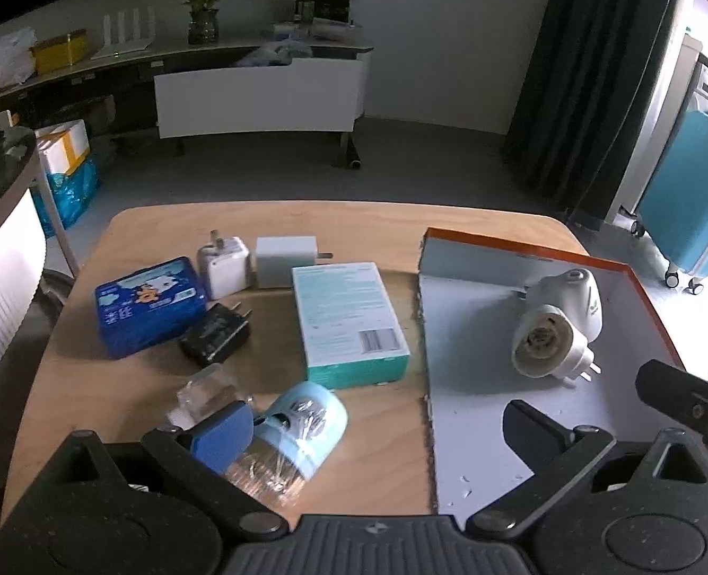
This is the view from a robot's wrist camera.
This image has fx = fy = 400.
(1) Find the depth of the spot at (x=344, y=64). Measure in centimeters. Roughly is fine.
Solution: It's about 95 centimeters away.
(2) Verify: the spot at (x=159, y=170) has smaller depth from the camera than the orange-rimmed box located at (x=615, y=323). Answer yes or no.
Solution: No.
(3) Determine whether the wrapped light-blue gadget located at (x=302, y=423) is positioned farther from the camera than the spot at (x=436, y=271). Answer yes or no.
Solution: No.
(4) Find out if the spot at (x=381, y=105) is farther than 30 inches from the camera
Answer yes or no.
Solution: Yes.
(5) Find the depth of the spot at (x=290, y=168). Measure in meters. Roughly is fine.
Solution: Maybe 1.25 meters.
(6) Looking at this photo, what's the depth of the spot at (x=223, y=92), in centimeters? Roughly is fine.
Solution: About 95 centimeters.
